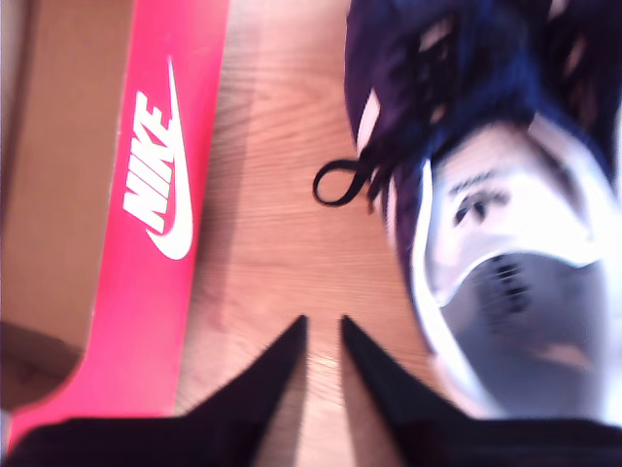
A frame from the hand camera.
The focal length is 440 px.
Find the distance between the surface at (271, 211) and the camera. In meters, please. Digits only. 0.292
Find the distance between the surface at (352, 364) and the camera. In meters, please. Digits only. 0.104
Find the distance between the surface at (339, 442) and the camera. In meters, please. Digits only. 0.265
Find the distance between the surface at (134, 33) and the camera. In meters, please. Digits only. 0.229
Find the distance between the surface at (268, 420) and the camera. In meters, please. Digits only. 0.078
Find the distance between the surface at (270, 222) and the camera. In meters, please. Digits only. 0.292
